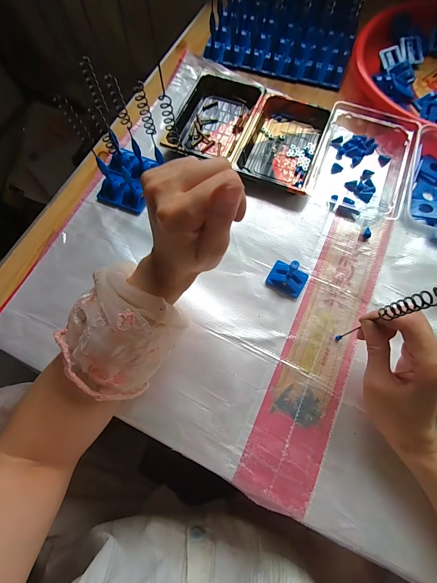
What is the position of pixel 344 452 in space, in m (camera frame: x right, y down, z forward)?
(0.128, 0.164, 0.283)

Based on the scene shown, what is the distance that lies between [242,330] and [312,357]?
0.084 metres

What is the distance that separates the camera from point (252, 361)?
0.311 metres

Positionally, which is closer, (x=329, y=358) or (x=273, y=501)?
(x=273, y=501)

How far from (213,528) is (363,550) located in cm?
17.6

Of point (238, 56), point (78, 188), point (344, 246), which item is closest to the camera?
point (344, 246)

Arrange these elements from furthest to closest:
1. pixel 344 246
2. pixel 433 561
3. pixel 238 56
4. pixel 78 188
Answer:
1. pixel 238 56
2. pixel 78 188
3. pixel 344 246
4. pixel 433 561

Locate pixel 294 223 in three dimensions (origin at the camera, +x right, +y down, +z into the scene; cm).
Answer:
(10.2, -9.1, 37.4)

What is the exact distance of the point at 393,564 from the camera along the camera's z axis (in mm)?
254

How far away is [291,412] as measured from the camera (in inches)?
11.59

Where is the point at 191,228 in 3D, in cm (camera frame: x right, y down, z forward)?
(-1.7, -4.1, 18.0)

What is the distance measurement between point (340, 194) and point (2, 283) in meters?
0.460

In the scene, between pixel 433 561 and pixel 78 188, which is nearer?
pixel 433 561

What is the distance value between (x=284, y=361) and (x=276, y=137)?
33.4 cm

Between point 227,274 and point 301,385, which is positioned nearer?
point 301,385

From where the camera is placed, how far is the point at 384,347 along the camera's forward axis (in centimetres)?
25.0

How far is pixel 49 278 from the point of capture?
34.8 centimetres

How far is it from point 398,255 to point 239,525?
0.397 meters

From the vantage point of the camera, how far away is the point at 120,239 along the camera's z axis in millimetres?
368

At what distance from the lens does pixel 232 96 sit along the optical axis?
451mm

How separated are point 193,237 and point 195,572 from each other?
37.2 centimetres

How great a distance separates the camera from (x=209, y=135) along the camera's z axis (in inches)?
16.86

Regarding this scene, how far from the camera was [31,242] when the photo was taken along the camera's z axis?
1.202ft
